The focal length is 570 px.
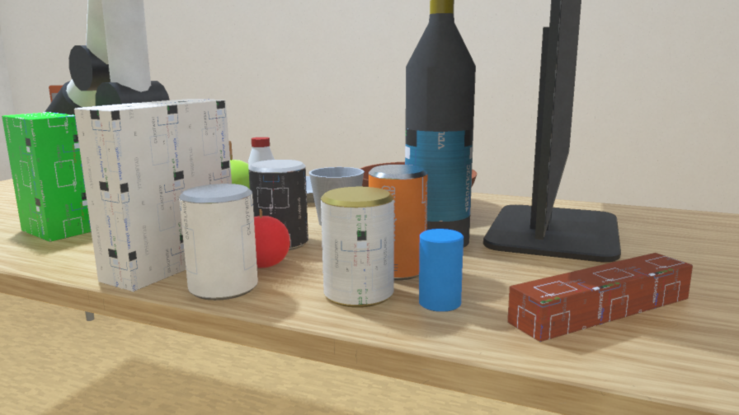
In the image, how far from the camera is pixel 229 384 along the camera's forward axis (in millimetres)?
1706

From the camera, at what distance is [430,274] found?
55.4cm

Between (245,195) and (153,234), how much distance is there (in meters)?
0.13

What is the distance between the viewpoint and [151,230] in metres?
0.63

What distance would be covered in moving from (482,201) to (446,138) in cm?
31.8

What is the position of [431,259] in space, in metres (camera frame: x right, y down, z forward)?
(0.060, 0.051, 0.549)

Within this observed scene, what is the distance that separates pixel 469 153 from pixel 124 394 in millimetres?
1399

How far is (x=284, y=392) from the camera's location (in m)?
1.66

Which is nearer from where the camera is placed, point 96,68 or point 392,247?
point 392,247

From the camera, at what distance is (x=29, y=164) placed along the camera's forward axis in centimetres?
77.7

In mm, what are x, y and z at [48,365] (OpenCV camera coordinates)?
(-1027, 505, 1822)

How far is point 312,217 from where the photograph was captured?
35.40 inches

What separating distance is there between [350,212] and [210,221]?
0.14m

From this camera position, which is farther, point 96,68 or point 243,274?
point 96,68

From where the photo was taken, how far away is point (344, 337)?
51.2 centimetres

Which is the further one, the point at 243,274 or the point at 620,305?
the point at 243,274

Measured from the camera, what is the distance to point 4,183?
1178 mm
